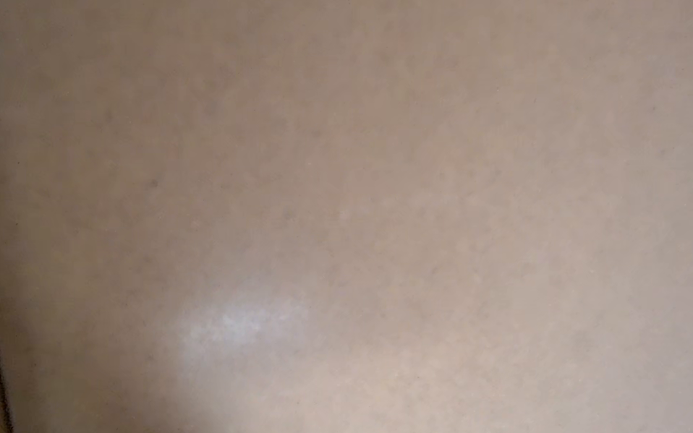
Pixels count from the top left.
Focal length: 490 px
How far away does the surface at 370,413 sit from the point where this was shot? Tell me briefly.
I'd estimate 9.0 cm.
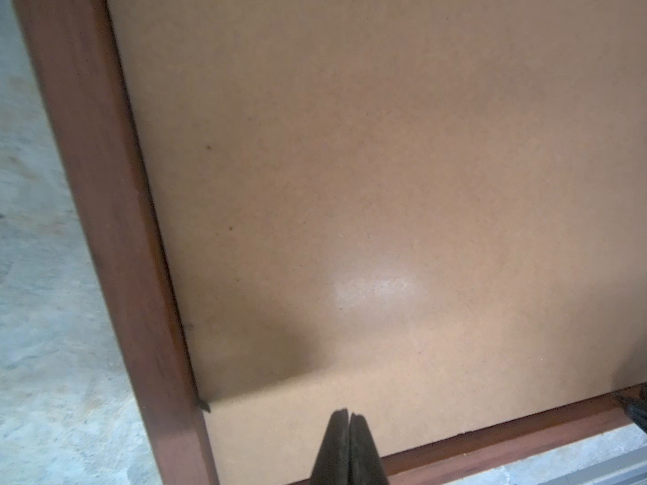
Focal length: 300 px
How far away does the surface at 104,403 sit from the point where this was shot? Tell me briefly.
I'd estimate 11.0 cm.
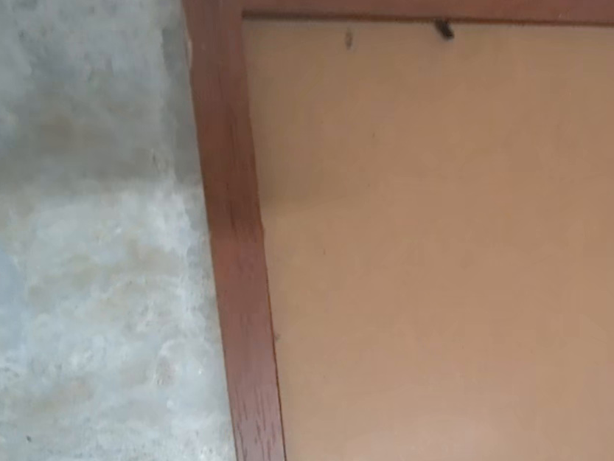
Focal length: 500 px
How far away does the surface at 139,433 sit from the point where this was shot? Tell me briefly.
I'd estimate 17.0 cm.
